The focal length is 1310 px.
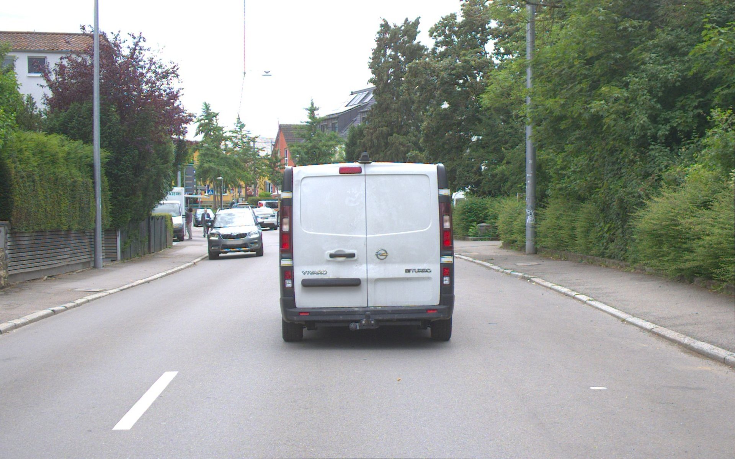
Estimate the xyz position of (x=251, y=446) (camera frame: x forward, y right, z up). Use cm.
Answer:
(846, -73, -142)

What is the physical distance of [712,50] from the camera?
24.8m

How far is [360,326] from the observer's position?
43.1 ft

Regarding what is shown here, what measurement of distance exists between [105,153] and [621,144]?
13.9m

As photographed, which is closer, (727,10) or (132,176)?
(727,10)

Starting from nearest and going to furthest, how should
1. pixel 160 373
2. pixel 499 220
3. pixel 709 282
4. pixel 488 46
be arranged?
pixel 160 373, pixel 709 282, pixel 499 220, pixel 488 46

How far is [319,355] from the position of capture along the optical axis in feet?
44.5

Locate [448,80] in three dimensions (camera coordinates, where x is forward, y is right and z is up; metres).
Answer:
(56.39, 3.58, 6.17)

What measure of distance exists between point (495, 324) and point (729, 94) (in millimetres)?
10833

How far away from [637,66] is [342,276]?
15841 millimetres

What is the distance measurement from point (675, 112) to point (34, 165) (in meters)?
12.7

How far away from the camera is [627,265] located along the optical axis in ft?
89.7

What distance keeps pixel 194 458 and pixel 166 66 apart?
104ft

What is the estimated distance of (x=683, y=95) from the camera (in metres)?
25.8

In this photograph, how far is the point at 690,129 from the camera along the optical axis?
25820 millimetres

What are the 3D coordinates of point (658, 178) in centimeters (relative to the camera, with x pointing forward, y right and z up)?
(2514, 563, 89)

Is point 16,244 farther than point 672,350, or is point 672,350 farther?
point 16,244

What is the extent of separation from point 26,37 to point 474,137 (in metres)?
21.6

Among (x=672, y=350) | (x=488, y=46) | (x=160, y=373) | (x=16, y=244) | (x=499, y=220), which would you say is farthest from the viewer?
(x=488, y=46)

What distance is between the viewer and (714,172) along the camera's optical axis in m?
21.8

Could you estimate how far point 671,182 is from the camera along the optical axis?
81.0 feet

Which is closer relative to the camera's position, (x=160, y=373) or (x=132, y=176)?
(x=160, y=373)

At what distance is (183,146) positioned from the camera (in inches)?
1653
